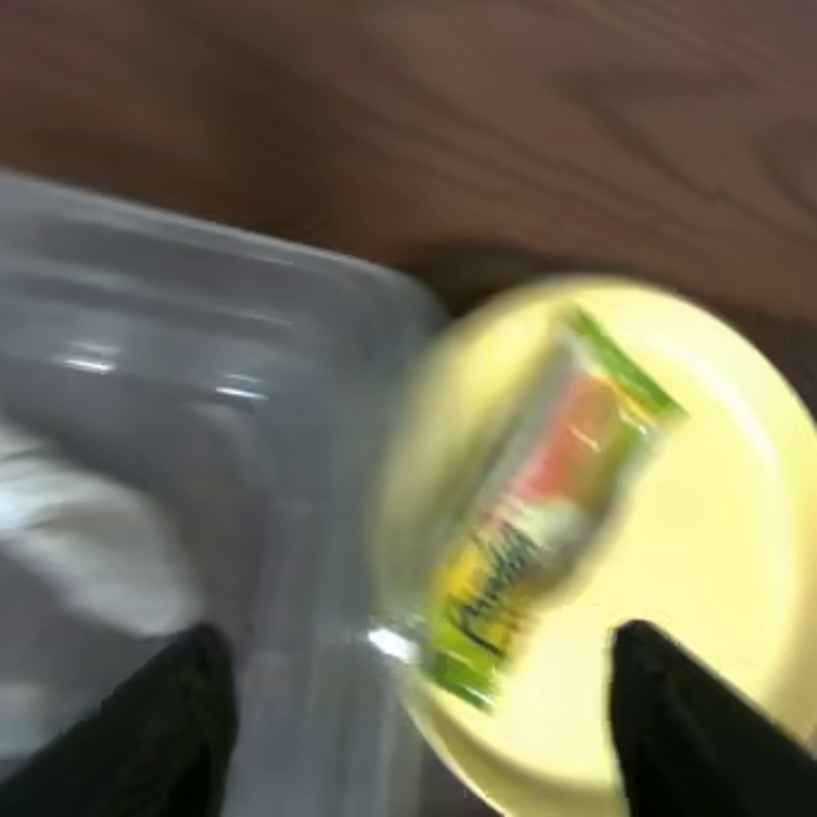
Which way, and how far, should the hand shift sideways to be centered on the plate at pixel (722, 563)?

Should be 11.5 cm to the right.

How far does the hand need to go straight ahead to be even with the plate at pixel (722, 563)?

Close to 16.0 cm.

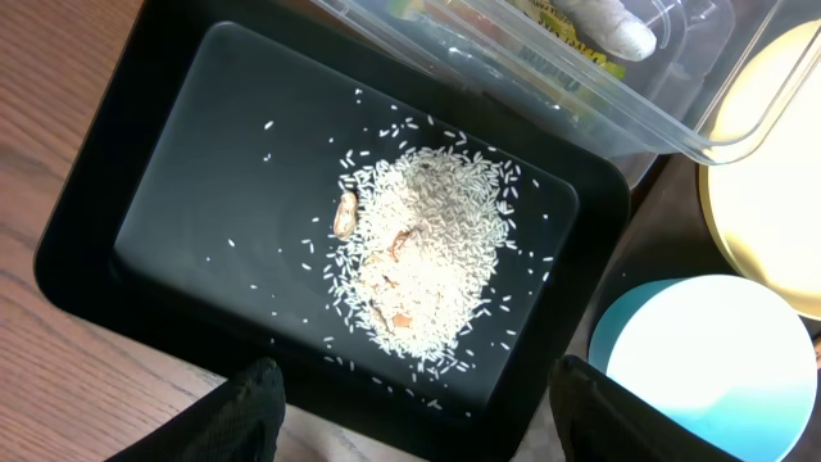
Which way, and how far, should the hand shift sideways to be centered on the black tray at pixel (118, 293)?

Should be 17.2 cm to the left.

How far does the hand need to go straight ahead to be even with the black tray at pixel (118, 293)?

Close to 12.9 cm.

